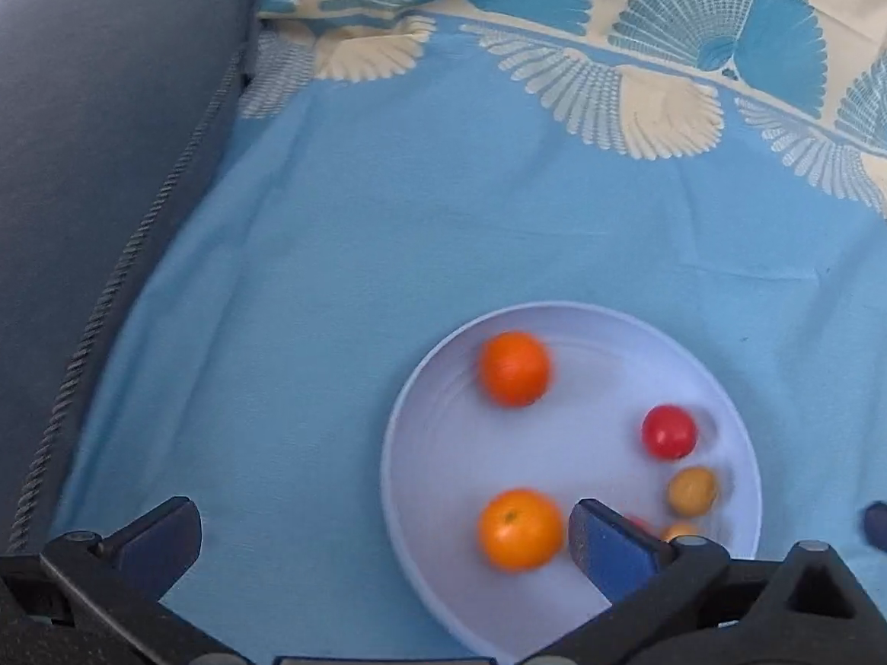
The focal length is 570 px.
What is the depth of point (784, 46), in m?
0.411
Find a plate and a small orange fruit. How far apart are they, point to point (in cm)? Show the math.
Plate: pixel (452, 447), depth ≈ 26.5 cm
Small orange fruit: pixel (520, 529), depth ≈ 22.1 cm
Difference across the image ≈ 3.7 cm
Depth difference = 26.5 − 22.1 = 4.4 cm
Distance = √(difference across the image² + depth difference²) = √(3.7² + 4.4²) = 5.7 cm
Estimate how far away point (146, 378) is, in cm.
28.2
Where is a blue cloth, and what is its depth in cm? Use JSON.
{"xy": [372, 217], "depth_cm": 34.8}
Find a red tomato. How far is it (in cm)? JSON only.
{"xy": [668, 430], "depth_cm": 25.7}
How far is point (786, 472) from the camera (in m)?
0.265
